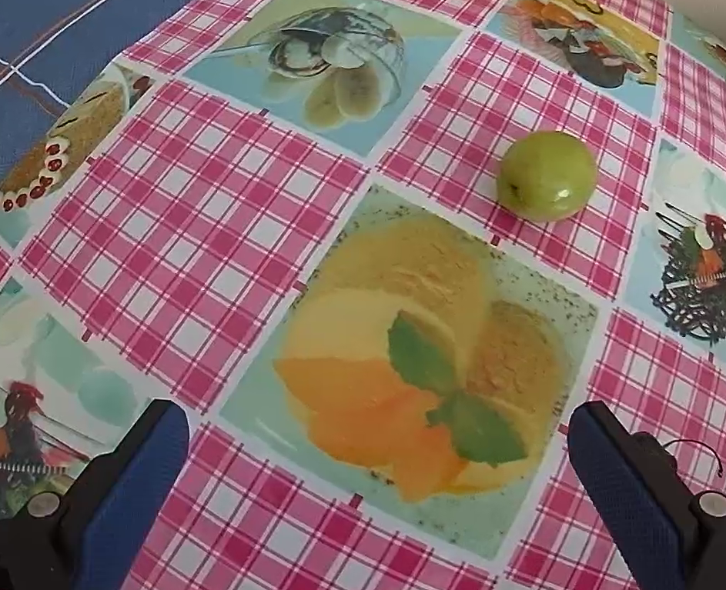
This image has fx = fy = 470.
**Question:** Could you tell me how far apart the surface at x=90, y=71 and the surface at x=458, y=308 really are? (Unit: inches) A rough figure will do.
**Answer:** Approx. 10 inches.

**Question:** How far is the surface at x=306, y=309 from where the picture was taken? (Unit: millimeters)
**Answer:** Approx. 180 millimeters.

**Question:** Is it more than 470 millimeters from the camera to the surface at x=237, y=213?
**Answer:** No.

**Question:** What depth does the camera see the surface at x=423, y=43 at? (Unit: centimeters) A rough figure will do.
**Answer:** Approx. 24 centimeters.

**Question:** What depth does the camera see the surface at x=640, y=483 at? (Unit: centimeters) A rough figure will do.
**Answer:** Approx. 7 centimeters.

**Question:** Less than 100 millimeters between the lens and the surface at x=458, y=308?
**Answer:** No.

